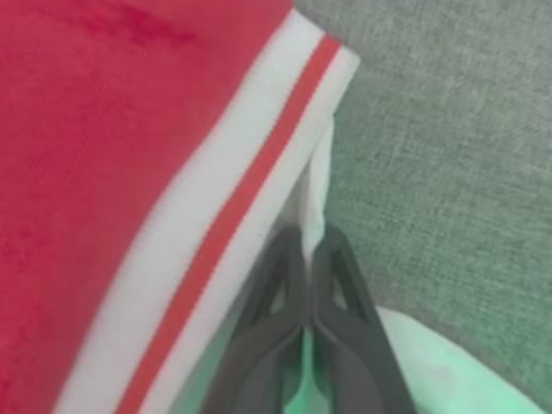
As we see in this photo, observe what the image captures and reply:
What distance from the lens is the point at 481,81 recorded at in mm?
109

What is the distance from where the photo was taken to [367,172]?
0.109 metres

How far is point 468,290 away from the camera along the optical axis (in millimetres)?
109

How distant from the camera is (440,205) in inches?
4.30

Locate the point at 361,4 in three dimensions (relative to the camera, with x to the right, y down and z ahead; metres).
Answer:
(0.019, -0.044, 0.109)

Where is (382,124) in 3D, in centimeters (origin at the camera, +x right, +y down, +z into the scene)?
(2.3, -1.8, 10.9)

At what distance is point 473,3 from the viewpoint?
0.109m

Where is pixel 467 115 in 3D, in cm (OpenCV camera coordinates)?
(4.1, -2.0, 10.9)

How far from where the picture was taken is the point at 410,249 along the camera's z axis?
109 millimetres

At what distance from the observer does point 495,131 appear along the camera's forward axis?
109 mm

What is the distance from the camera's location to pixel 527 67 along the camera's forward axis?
109 mm

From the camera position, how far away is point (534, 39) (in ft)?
0.359
